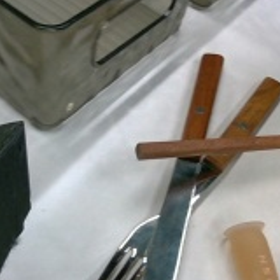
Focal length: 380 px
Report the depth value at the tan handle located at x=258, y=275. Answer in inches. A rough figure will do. 7 inches.
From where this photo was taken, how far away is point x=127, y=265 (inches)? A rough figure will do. 7 inches.
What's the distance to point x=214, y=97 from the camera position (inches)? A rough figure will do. 10 inches.
